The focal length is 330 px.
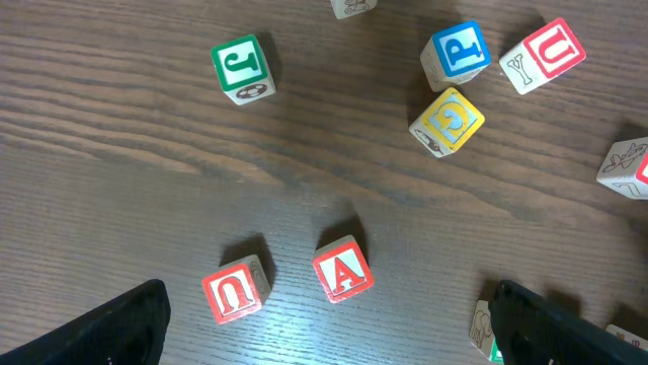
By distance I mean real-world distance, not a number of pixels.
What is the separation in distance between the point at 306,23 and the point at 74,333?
0.225 m

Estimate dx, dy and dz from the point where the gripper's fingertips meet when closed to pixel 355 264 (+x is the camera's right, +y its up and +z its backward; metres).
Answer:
(0.019, -0.015, -0.103)

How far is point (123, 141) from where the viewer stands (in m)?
0.234

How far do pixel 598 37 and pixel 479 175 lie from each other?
0.130 metres

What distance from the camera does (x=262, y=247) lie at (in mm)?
230

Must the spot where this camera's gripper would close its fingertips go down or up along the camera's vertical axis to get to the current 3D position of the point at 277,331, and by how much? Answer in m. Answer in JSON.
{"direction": "down", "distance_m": 0.069}

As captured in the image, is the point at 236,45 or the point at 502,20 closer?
the point at 236,45

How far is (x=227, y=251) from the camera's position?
0.230m

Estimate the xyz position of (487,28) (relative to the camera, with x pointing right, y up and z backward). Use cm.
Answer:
(11.4, 10.9, -23.2)

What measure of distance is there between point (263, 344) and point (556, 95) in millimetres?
269

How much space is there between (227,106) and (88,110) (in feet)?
0.333

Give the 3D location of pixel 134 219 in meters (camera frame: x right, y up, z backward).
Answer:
(-0.137, -0.026, -0.232)

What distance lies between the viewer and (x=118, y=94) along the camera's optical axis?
23.5 cm

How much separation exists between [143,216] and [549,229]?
0.935 ft

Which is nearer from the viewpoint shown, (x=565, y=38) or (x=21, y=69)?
(x=565, y=38)

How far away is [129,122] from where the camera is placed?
0.769ft

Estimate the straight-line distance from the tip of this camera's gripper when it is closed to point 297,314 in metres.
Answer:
0.146

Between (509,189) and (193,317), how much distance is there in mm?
238

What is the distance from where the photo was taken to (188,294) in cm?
22.9

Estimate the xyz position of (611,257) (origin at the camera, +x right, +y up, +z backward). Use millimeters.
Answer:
(197, -51, -225)

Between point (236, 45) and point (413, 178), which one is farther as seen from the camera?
point (413, 178)

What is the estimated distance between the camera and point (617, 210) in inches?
8.90

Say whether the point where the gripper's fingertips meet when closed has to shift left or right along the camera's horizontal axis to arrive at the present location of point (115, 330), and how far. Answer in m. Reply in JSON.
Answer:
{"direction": "left", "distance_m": 0.048}

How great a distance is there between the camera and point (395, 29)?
23.3cm

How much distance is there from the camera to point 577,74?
0.230 m
